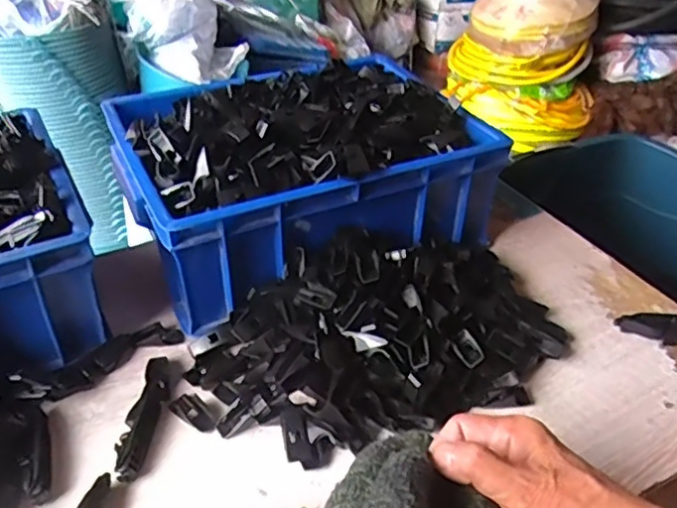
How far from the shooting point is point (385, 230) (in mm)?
623

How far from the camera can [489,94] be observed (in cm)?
241.0

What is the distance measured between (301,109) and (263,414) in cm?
30.2

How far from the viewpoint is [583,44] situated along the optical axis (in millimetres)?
2317

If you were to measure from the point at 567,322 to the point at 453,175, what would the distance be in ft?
0.571

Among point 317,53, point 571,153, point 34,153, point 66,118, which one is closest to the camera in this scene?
point 34,153

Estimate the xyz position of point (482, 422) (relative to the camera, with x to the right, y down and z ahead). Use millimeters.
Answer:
(92, 108, 407)

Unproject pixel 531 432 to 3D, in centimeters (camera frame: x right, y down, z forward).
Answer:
(11.9, 11.0, 39.1)

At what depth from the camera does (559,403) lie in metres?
0.513

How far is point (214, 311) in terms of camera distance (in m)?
0.567

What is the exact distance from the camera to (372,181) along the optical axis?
54.9 cm

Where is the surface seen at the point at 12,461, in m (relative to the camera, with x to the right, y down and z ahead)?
(-0.225, 0.143, 0.438)

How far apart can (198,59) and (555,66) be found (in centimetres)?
132.0

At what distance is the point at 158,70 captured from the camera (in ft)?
5.587

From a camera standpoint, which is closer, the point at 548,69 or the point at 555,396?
the point at 555,396

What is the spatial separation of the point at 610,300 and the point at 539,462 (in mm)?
294

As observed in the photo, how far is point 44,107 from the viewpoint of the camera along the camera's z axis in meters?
1.562

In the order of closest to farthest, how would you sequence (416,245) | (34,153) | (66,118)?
(34,153) < (416,245) < (66,118)

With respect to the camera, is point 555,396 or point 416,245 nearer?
point 555,396

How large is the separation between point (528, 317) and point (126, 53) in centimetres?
149.1

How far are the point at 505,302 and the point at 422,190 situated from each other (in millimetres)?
128

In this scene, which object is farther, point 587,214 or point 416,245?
point 587,214

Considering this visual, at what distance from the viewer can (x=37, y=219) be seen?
1.532ft
